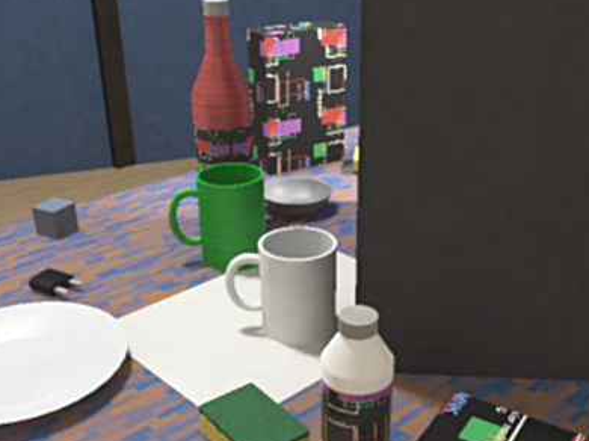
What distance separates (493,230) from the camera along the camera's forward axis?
2.140 feet

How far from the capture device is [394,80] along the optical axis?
60.9cm

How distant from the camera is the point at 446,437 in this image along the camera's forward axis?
0.584 meters

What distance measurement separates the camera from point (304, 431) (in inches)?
23.70

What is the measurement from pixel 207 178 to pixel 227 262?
108 millimetres

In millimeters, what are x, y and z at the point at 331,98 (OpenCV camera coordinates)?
(61, -198, 1241)

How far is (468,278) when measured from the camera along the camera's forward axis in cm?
67.3

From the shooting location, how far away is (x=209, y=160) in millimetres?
975

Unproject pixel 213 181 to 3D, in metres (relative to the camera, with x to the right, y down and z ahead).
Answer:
(-0.101, -0.048, 0.952)

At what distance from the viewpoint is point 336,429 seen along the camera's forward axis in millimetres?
585

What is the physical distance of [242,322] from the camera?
81.3cm

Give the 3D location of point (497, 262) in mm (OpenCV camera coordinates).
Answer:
(180, 37, 664)

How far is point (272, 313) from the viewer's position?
2.516 ft
